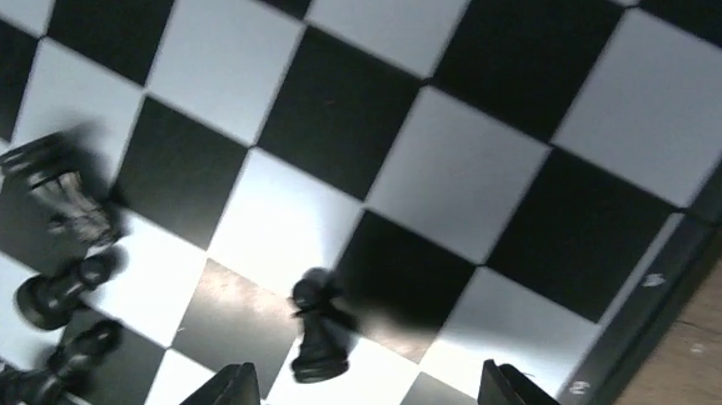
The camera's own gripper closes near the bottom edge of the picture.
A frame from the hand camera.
Query: Quick sanity check: is the black pawn located at <46, 301> closer than 3 inches to the end effector tips?
Result: no
